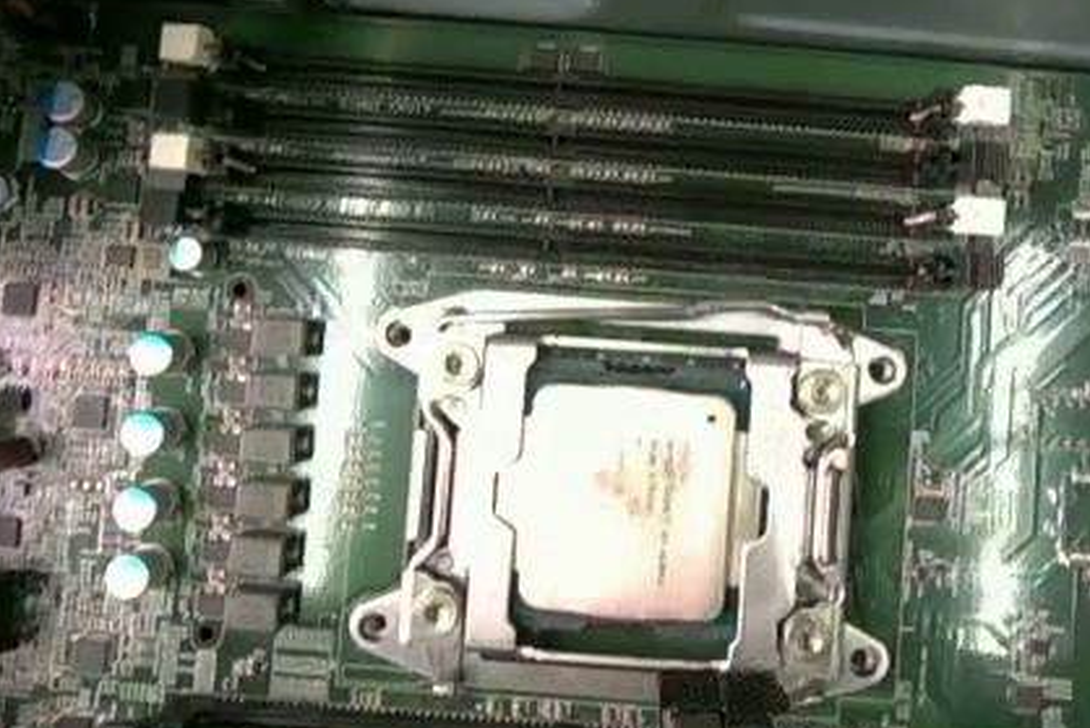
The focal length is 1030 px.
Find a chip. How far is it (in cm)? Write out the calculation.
Pixel: (616, 499)
Edges: (498, 498), (730, 507)
Size in the image = √((730 − 498)² + (507 − 498)²) = 232 px
Physical size ≈ 4.3 cm
Depth = focal length × physical size / size in the image = 1030 × 4.3 / 232 = 19.1 cm
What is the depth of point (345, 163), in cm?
20.1
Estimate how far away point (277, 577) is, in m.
0.191
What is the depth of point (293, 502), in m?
0.196
